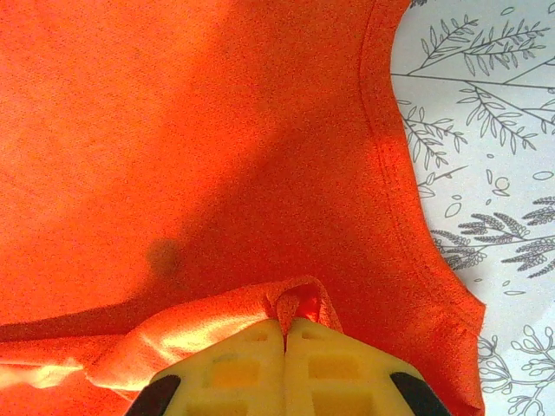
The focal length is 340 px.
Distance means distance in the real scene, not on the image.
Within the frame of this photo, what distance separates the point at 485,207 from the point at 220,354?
0.140 meters

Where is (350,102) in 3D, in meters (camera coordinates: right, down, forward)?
(0.032, -0.048, 0.154)

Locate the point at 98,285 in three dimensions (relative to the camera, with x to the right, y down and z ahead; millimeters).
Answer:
(-105, 45, 194)

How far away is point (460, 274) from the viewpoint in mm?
163

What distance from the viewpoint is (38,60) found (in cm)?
17.2

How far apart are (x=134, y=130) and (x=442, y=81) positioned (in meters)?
0.150

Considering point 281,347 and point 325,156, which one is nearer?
point 281,347

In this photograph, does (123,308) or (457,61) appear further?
(123,308)

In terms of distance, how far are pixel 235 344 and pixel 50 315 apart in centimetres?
18.2

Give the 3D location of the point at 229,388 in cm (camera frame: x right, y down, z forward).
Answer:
(-0.9, 3.3, 6.2)

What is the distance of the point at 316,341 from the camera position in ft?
0.249

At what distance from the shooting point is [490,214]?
15.5 cm

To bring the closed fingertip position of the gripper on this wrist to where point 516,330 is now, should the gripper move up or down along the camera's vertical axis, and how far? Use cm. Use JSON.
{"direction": "down", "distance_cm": 2.5}

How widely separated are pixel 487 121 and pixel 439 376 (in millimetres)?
122

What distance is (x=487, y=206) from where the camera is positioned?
15.5 cm

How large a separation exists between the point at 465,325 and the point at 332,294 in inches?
2.58

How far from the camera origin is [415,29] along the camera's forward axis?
0.476ft

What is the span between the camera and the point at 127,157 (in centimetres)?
17.8

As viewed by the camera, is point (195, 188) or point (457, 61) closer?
point (457, 61)

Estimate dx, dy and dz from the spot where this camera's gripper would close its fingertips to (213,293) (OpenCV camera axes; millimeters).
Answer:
(-37, 11, 91)

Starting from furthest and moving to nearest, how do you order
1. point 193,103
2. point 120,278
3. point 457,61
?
point 120,278, point 193,103, point 457,61

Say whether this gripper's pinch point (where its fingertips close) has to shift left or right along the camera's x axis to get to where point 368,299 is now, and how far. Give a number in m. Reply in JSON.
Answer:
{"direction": "right", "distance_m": 0.043}

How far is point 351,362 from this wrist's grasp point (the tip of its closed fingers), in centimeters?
2.7

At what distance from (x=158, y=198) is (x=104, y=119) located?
5.0cm

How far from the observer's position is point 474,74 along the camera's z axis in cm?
14.5

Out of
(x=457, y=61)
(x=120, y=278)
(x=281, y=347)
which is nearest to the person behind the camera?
(x=281, y=347)

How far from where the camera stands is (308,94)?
0.512ft
